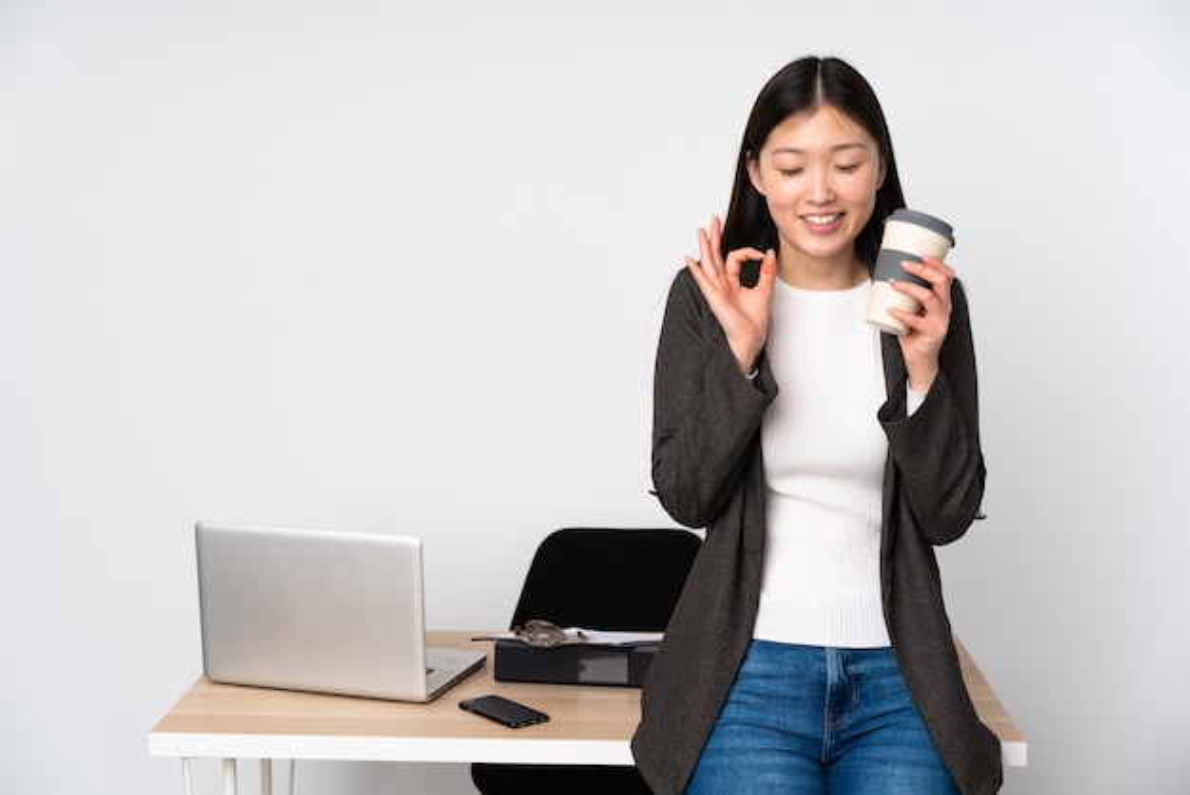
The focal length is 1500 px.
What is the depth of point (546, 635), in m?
2.380
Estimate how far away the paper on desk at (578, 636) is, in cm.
236.9
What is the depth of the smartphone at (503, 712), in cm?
217.0
